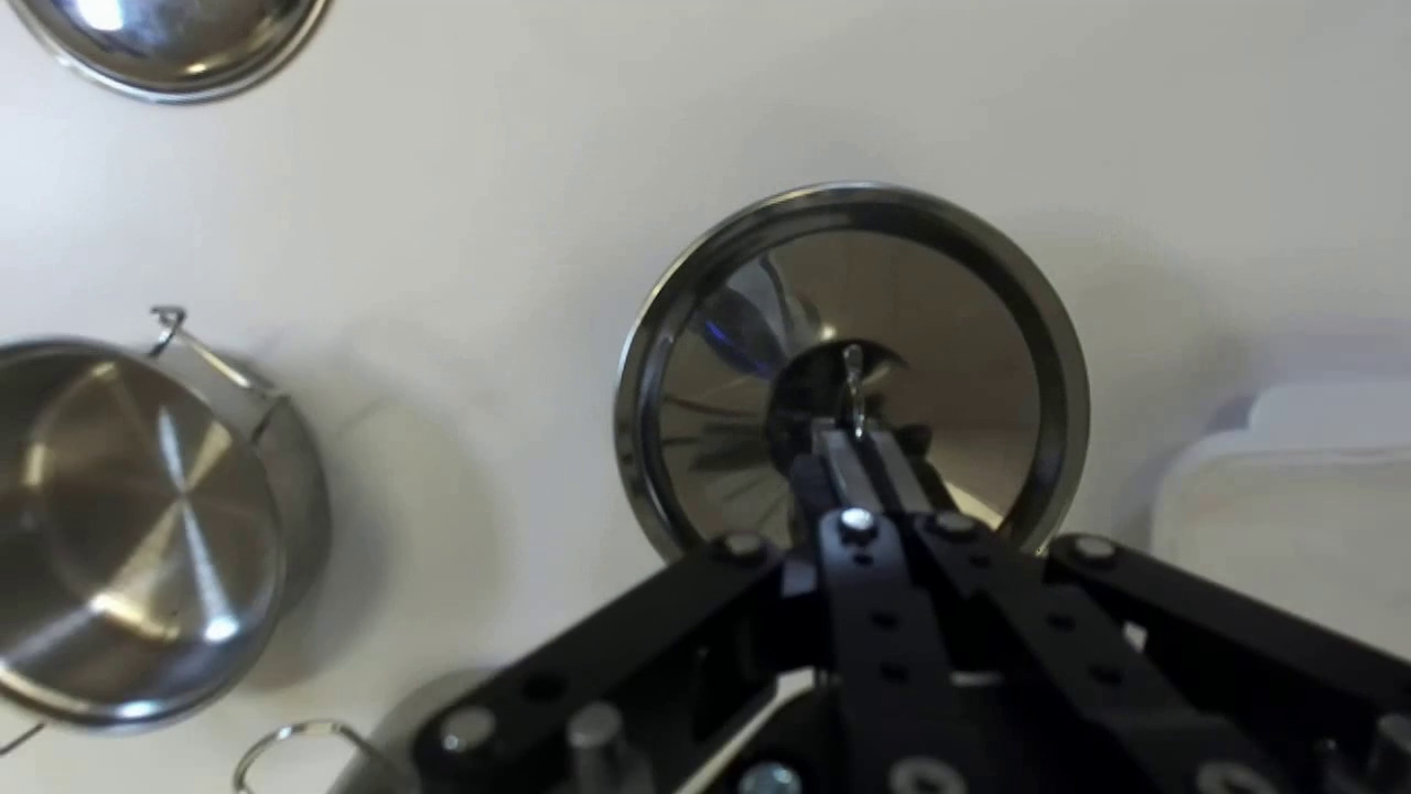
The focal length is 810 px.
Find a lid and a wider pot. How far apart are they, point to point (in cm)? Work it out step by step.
Lid: at (844, 266), depth ≈ 17.5 cm
Wider pot: at (163, 492), depth ≈ 22.8 cm
Difference across the image ≈ 19.1 cm
Depth difference = 22.8 − 17.5 = 5.3 cm
Straight-line distance = √(difference across the image² + depth difference²) = √(19.1² + 5.3²) = 19.8 cm
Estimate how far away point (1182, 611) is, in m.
0.108
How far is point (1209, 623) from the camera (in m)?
0.106
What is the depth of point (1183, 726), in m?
0.080
